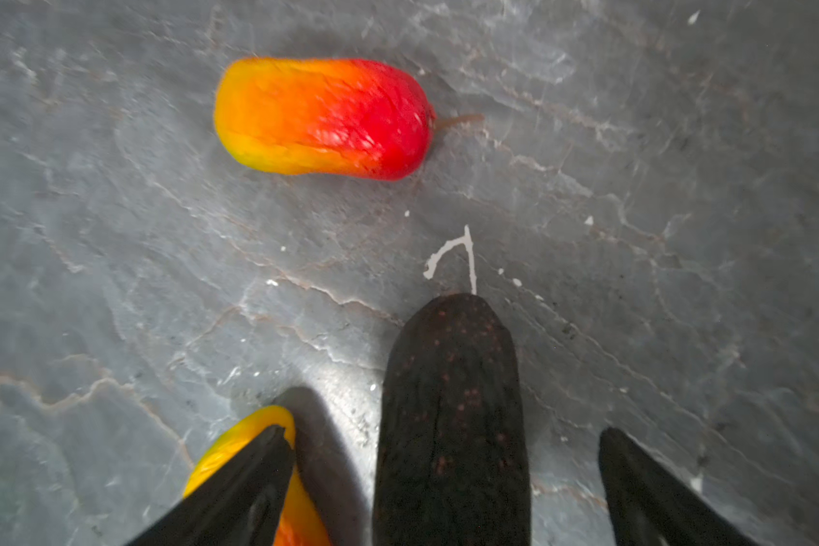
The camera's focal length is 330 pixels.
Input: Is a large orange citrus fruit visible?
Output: Nope.
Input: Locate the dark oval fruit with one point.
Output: (452, 407)
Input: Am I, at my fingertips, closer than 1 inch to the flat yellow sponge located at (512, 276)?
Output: Not in the image.
